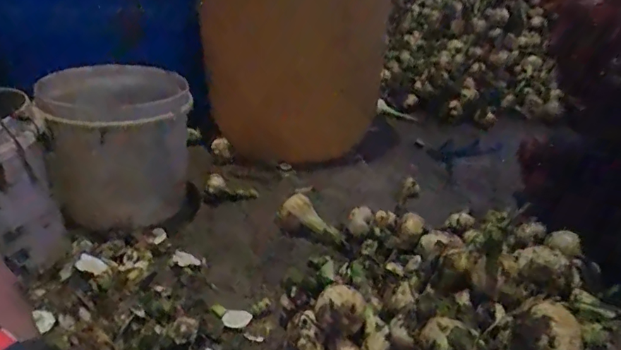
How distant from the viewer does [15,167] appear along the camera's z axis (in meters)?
0.592

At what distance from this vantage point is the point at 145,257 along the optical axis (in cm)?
74.1

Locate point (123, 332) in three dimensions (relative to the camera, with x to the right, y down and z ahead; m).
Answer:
(-0.241, 0.203, 0.585)

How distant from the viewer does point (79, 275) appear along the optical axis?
2.144ft

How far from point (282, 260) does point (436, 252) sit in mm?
290

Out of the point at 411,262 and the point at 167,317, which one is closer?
the point at 167,317

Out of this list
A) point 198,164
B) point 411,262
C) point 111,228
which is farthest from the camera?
point 198,164

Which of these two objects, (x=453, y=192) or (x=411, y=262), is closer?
(x=411, y=262)

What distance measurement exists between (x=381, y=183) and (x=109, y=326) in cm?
56.7

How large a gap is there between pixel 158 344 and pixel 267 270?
0.233 metres

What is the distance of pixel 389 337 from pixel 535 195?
1.068 ft

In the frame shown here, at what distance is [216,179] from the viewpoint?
927 millimetres

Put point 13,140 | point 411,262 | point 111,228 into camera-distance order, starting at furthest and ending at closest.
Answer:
1. point 111,228
2. point 411,262
3. point 13,140

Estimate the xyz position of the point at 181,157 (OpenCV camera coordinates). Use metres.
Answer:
(-0.247, -0.034, 0.872)

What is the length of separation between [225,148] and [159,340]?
585mm

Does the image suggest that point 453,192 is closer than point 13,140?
No

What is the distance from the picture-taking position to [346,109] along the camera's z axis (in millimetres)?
914

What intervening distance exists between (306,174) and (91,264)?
50.4cm

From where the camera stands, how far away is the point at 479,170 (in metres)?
0.742

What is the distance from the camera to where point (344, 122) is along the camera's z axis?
0.942 meters

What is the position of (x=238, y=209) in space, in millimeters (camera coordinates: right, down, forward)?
(-147, 72, 932)

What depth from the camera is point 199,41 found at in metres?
1.104

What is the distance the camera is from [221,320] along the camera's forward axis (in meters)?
0.646
